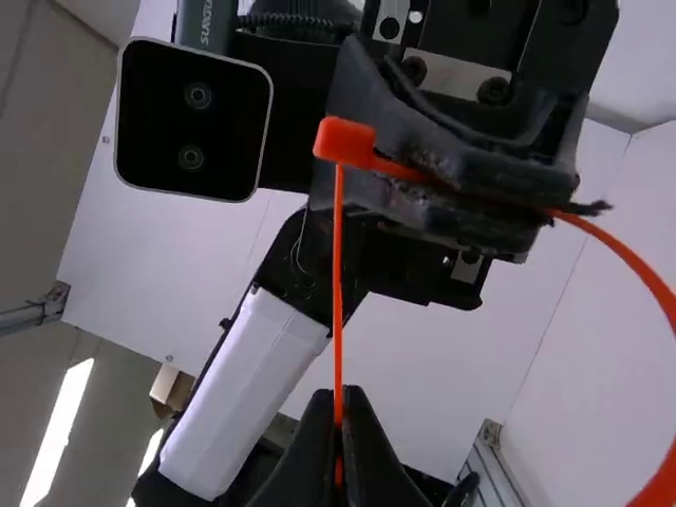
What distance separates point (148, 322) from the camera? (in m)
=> 0.845 m
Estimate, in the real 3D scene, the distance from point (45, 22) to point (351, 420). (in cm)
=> 220.6 cm
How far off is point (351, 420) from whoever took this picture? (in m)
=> 0.074 m
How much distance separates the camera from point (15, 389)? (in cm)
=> 204.2 cm
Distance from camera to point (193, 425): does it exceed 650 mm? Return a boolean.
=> False
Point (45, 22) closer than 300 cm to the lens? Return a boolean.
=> True
